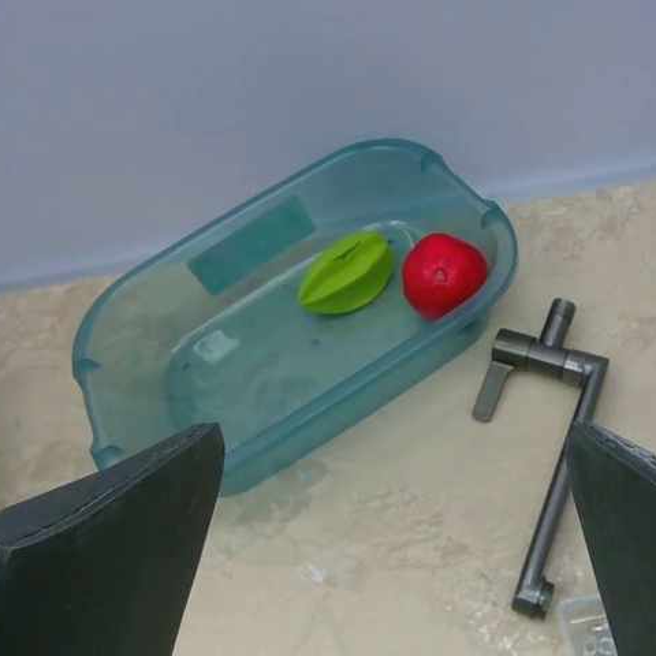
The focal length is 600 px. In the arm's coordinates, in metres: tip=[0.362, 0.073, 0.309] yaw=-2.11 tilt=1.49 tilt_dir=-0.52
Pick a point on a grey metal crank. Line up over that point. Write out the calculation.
Grey metal crank: at (548, 526)
Going straight down, the gripper lands: below the image
Error right in the image ≈ 0.032 m
Error up in the image ≈ 0.073 m
Image right, in the arm's axes = (cos(yaw), sin(yaw)) = (cos(-2.11), sin(-2.11)) = (-0.513, -0.858)
Image up, in the arm's axes = (-sin(yaw), cos(yaw)) = (0.858, -0.513)
Move = error right * image right + error up * image up = 0.032 * (-0.513, -0.858) + 0.073 * (0.858, -0.513) = (0.046, -0.065) m
New position = tip + move = (0.362, 0.073) + (0.046, -0.065) = (0.408, 0.008) m
Length of the move = sqrt(0.046^2 + (-0.065)^2) = 0.080 m
Already lined up (within 0.02 m)? 0.080 >= 0.02, so no
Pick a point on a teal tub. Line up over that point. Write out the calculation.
Teal tub: at (219, 369)
Going straight down, the gripper lands: below the image
Error right in the image ≈ -0.247 m
Error up in the image ≈ 0.258 m
Image right, in the arm's axes = (cos(yaw), sin(yaw)) = (cos(-2.11), sin(-2.11)) = (-0.513, -0.858)
Image up, in the arm's axes = (-sin(yaw), cos(yaw)) = (0.858, -0.513)
Move = error right * image right + error up * image up = -0.247 * (-0.513, -0.858) + 0.258 * (0.858, -0.513) = (0.348, 0.080) m
New position = tip + move = (0.362, 0.073) + (0.348, 0.080) = (0.710, 0.153) m
Length of the move = sqrt(0.348^2 + 0.080^2) = 0.357 m
Already lined up (within 0.02 m)? 0.357 >= 0.02, so no
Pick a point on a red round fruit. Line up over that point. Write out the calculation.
Red round fruit: at (446, 274)
Going straight down, the gripper lands: below the image
Error right in the image ≈ -0.014 m
Error up in the image ≈ 0.259 m
Image right, in the arm's axes = (cos(yaw), sin(yaw)) = (cos(-2.11), sin(-2.11)) = (-0.513, -0.858)
Image up, in the arm's axes = (-sin(yaw), cos(yaw)) = (0.858, -0.513)
Move = error right * image right + error up * image up = -0.014 * (-0.513, -0.858) + 0.259 * (0.858, -0.513) = (0.229, -0.121) m
New position = tip + move = (0.362, 0.073) + (0.229, -0.121) = (0.591, -0.048) m
Length of the move = sqrt(0.229^2 + (-0.121)^2) = 0.259 m
Already lined up (within 0.02 m)? 0.259 >= 0.02, so no
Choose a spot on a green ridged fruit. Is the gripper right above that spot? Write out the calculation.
Green ridged fruit: at (345, 272)
Going straight down, the gripper lands: below the image
Error right in the image ≈ -0.110 m
Error up in the image ≈ 0.310 m
Image right, in the arm's axes = (cos(yaw), sin(yaw)) = (cos(-2.11), sin(-2.11)) = (-0.513, -0.858)
Image up, in the arm's axes = (-sin(yaw), cos(yaw)) = (0.858, -0.513)
Move = error right * image right + error up * image up = -0.110 * (-0.513, -0.858) + 0.310 * (0.858, -0.513) = (0.322, -0.065) m
New position = tip + move = (0.362, 0.073) + (0.322, -0.065) = (0.684, 0.008) m
Length of the move = sqrt(0.322^2 + (-0.065)^2) = 0.328 m
Lined up (within 0.02 m)? 0.328 >= 0.02, so no
